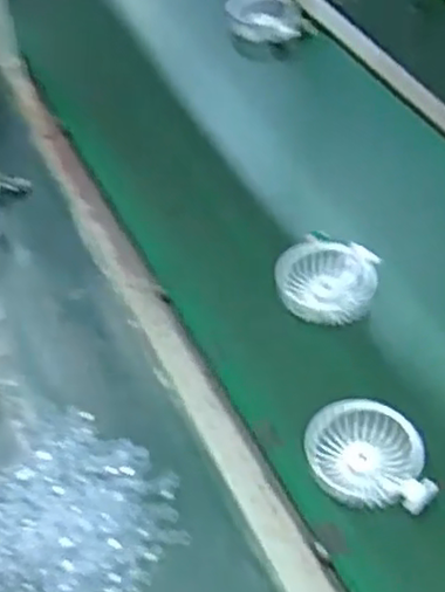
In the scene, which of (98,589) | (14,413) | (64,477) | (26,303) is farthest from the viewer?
(26,303)

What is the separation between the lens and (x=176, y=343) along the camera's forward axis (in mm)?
780

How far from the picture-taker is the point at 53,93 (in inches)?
55.21

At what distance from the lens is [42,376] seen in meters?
0.76

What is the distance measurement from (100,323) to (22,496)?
20.1 cm

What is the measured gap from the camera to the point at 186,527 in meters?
0.62

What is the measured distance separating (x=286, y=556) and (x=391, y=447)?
14.3 cm

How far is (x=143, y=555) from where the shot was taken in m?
0.61

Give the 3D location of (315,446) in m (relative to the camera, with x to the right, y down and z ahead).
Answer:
(0.079, 0.128, 0.671)

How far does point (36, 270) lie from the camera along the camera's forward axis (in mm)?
854

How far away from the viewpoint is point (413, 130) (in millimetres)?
1179

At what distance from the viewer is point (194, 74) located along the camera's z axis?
1816 mm

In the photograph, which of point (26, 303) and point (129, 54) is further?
point (129, 54)

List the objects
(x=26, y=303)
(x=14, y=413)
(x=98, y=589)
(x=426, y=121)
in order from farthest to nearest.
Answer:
(x=426, y=121), (x=26, y=303), (x=14, y=413), (x=98, y=589)

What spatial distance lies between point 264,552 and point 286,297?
0.887ft

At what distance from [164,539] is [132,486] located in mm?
57

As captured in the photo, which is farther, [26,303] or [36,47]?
[36,47]

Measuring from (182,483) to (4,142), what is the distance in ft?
1.84

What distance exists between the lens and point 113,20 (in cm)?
134.2

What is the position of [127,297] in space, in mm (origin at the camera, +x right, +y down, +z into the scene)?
(-94, 2, 804)

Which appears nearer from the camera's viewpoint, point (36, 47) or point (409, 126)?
point (409, 126)

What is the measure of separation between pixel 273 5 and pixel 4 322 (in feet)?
2.32

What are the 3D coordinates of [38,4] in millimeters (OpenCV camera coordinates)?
(-303, -481, 1381)
